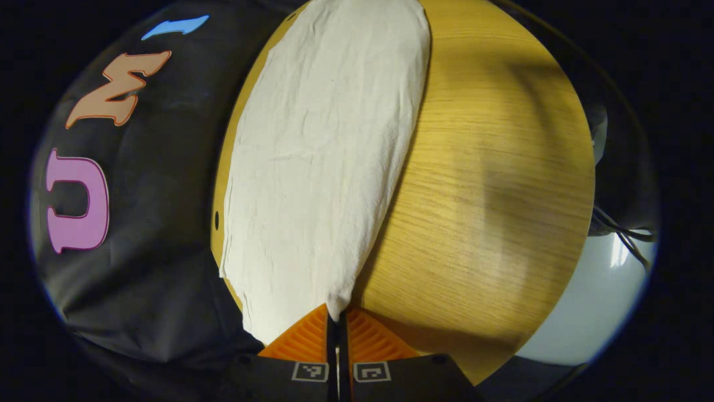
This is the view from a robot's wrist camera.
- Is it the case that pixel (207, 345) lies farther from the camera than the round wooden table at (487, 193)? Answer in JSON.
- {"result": true}
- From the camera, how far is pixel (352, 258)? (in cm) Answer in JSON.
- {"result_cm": 11.9}
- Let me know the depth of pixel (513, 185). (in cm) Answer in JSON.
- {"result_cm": 7.1}
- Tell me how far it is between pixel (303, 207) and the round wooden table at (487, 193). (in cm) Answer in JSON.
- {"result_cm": 13.4}
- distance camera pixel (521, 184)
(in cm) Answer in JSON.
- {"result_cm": 6.9}
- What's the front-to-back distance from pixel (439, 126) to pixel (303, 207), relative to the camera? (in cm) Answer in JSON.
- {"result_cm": 7.2}
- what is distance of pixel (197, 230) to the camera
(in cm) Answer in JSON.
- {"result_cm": 48.5}
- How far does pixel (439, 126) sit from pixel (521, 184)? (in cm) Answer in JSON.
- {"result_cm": 5.1}
